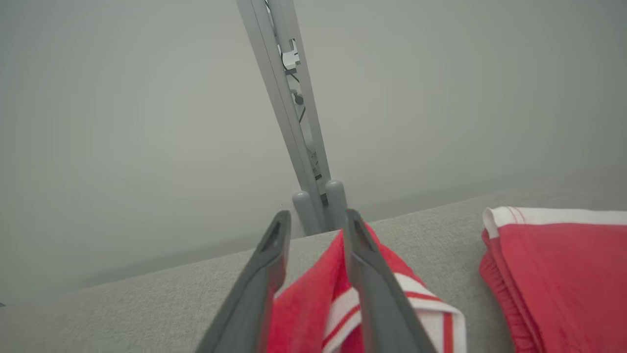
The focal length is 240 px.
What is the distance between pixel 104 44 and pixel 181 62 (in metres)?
0.114

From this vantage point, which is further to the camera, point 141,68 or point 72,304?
point 141,68

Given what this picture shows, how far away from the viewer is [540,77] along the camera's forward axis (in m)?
0.393

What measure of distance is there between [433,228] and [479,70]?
35.9 centimetres

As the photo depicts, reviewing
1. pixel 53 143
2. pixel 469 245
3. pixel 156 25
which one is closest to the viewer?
pixel 469 245

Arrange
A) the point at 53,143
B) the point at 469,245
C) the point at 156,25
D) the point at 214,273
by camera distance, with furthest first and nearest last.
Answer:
the point at 53,143
the point at 156,25
the point at 214,273
the point at 469,245

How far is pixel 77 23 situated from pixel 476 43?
59.4 centimetres

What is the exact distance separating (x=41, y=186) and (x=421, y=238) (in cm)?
70.3

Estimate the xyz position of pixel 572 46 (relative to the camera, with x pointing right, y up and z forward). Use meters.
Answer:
(0.421, 0.243, 0.359)

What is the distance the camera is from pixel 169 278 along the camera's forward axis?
21.2 cm

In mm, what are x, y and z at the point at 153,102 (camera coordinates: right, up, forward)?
(-263, 155, 392)

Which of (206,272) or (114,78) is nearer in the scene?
(206,272)

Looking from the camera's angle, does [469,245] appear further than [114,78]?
No

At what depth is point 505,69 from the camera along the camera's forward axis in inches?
15.24

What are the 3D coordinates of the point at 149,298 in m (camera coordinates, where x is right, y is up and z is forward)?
(-0.137, -0.086, 0.198)

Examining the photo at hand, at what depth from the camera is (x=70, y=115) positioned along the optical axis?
1.309 feet

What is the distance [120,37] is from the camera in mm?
338

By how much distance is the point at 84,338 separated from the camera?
18.1 centimetres

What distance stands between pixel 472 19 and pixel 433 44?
59 millimetres

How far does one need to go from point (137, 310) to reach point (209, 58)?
0.346 m

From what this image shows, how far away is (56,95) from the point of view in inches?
15.01

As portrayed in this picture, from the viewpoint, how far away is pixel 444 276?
0.153m

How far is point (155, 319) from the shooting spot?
18.0 centimetres
